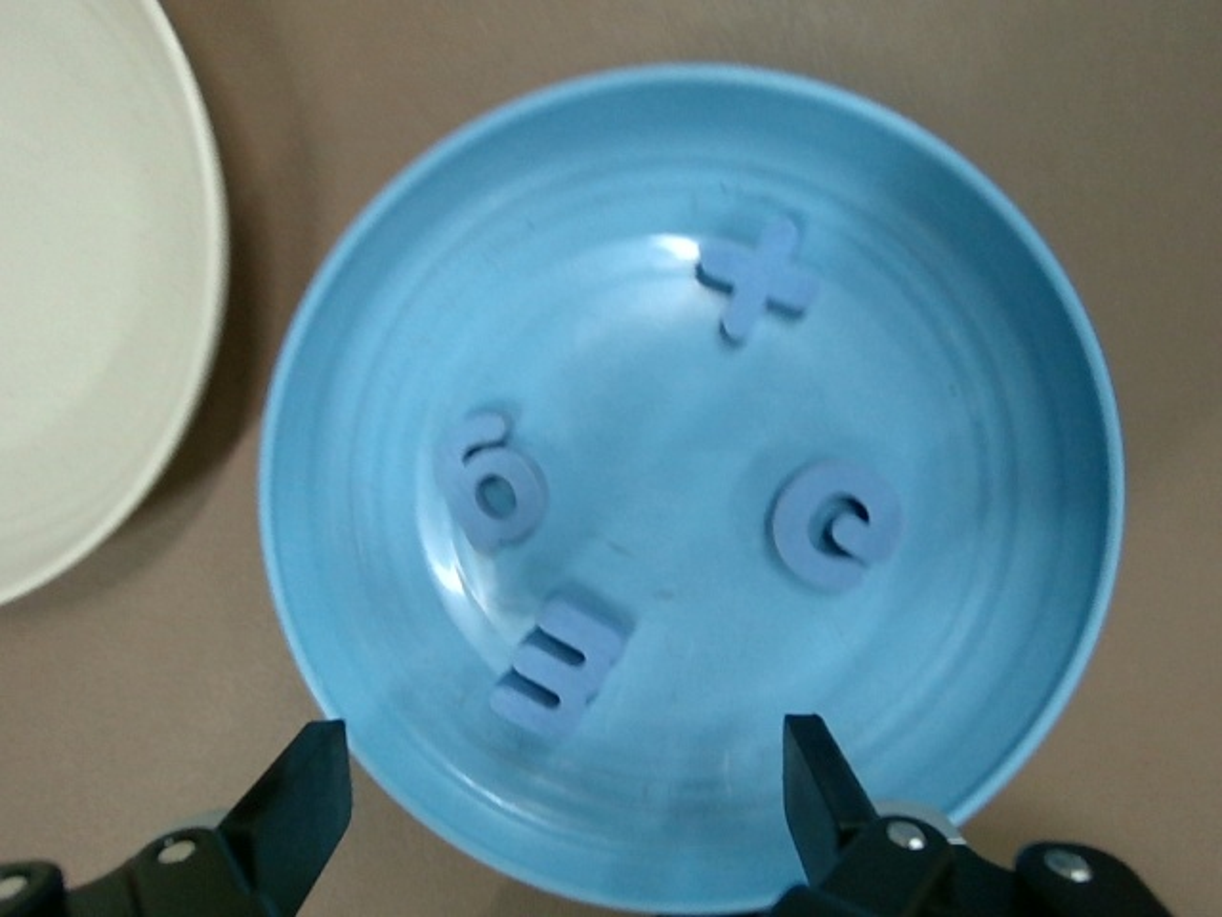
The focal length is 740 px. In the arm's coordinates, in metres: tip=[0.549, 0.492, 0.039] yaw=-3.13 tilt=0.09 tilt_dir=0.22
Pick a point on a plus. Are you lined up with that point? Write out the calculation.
Plus: pixel (760, 277)
Where the gripper would land: (585, 663)
Gap right in the image ~ 0.044 m
Gap up in the image ~ 0.100 m
Image right, in the arm's axes = (cos(yaw), sin(yaw)) = (cos(-3.13), sin(-3.13)) = (-1.000, -0.012)
Image up, in the arm's axes = (-sin(yaw), cos(yaw)) = (0.012, -1.000)
Move = gap right * image right + gap up * image up = 0.044 * (-1.000, -0.012) + 0.100 * (0.012, -1.000) = (-0.043, -0.101) m
Goal = tip + move = (0.549, 0.492) + (-0.043, -0.101) = (0.506, 0.391) m
Distance to move = sqrt((-0.043)**2 + (-0.101)**2) = 0.110 m
Lined up (within 0.02 m)? 0.110 >= 0.02, so no
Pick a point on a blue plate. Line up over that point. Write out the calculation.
Blue plate: pixel (520, 285)
Where the gripper would land: (585, 663)
Gap right in the image ~ -0.016 m
Gap up in the image ~ 0.100 m
Image right, in the arm's axes = (cos(yaw), sin(yaw)) = (cos(-3.13), sin(-3.13)) = (-1.000, -0.012)
Image up, in the arm's axes = (-sin(yaw), cos(yaw)) = (0.012, -1.000)
Move = gap right * image right + gap up * image up = -0.016 * (-1.000, -0.012) + 0.100 * (0.012, -1.000) = (0.017, -0.100) m
Goal = tip + move = (0.549, 0.492) + (0.017, -0.100) = (0.566, 0.392) m
Distance to move = sqrt(0.017**2 + (-0.100)**2) = 0.101 m
Lined up before the move (within 0.02 m)? 0.101 >= 0.02, so no
